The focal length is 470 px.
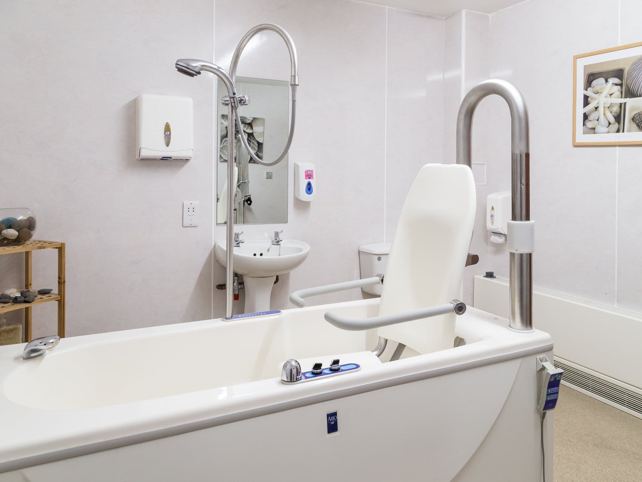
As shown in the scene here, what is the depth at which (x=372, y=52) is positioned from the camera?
3370mm

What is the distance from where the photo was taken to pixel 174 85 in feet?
9.10

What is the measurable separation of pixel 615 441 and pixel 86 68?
3298mm

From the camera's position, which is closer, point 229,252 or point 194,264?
point 229,252

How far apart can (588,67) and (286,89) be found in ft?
6.18

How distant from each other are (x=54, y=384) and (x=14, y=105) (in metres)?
1.66

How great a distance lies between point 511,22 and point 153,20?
246 cm

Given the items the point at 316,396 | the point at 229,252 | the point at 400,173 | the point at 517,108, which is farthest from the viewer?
the point at 400,173

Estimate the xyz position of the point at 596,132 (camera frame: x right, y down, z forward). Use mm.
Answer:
(1666, -654, 2820)

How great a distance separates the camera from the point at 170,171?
9.20 ft

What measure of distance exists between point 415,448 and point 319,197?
210 cm

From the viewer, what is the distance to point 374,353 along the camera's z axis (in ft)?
6.52

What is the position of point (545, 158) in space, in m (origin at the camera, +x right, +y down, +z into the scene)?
(1.53, -0.57, 3.19)

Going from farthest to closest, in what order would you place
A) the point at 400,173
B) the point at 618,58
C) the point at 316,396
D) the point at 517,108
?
1. the point at 400,173
2. the point at 618,58
3. the point at 517,108
4. the point at 316,396

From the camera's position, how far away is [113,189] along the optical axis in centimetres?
268

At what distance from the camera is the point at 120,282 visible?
2.73m

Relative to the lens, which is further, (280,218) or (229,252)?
(280,218)

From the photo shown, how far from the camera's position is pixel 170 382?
1.73 meters

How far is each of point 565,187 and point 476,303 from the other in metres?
1.13

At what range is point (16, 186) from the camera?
2478mm

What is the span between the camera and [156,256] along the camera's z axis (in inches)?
111

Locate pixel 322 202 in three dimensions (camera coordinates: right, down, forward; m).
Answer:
(0.01, -0.27, 3.27)
